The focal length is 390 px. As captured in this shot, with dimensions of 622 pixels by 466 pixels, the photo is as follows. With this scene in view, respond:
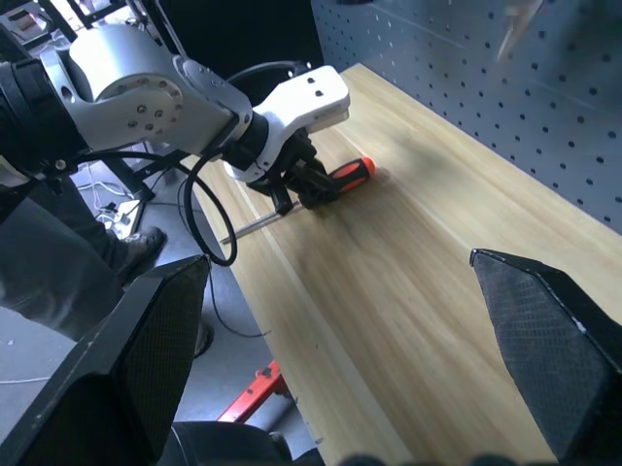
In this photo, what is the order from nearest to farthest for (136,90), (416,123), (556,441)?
(556,441)
(136,90)
(416,123)

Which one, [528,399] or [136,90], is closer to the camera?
[528,399]

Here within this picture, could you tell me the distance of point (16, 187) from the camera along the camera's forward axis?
0.783 ft

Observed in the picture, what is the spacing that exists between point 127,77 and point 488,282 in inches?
8.35

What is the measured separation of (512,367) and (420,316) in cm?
23.4

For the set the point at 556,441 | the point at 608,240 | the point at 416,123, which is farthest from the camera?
the point at 416,123

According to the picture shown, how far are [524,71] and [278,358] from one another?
1.014ft

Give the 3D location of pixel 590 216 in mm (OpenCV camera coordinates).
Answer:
(242, -14, 320)

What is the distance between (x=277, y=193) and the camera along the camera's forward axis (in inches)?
13.76

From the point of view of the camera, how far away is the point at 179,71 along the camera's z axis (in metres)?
0.247

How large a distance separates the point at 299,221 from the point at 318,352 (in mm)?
145

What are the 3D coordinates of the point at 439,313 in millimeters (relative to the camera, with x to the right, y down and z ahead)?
(109, 65, 308)

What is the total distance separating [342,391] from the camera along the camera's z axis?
29.3 cm

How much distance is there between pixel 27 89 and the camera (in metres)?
0.211

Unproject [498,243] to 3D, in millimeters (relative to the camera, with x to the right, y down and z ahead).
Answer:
(167, 9, 329)

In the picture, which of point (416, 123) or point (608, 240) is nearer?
point (608, 240)

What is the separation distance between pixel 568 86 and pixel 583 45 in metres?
0.033

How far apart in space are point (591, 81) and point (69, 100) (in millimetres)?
333

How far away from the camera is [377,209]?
1.277 ft

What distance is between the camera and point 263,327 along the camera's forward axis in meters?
0.346

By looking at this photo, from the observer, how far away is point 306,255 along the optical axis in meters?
0.379

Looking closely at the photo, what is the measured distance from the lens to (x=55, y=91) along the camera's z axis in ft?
0.703

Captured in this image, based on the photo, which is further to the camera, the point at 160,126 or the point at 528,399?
the point at 160,126
